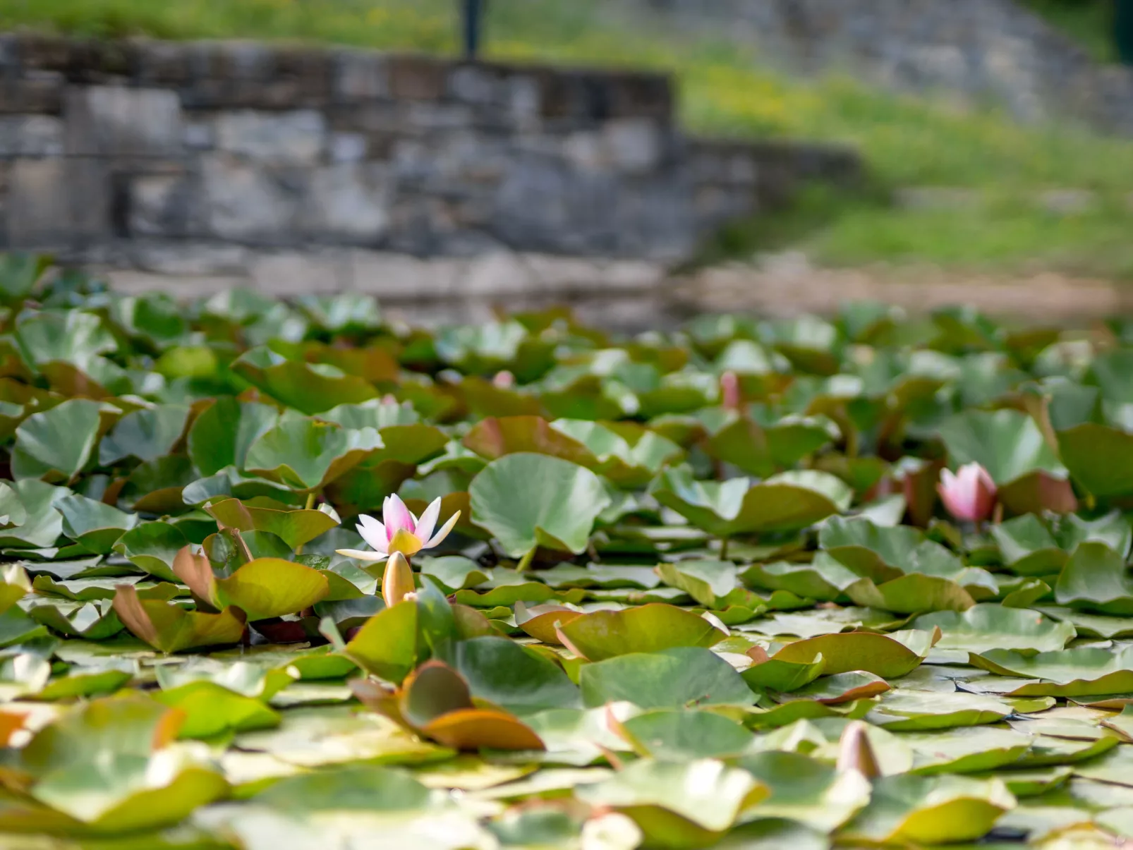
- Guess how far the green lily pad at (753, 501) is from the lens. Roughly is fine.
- 179 centimetres.
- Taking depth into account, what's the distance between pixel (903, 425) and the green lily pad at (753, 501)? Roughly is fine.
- 58 centimetres.
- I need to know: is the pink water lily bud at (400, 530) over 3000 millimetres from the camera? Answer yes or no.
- No.
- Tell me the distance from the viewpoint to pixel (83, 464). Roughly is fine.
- 179 centimetres.
